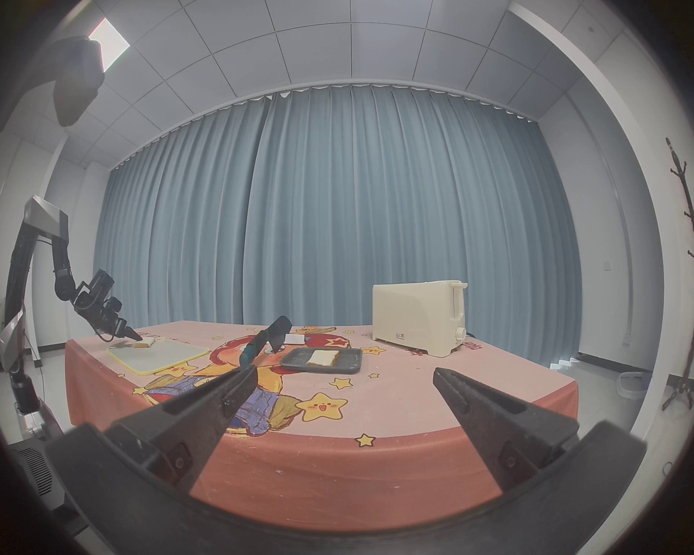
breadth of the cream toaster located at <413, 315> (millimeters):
148
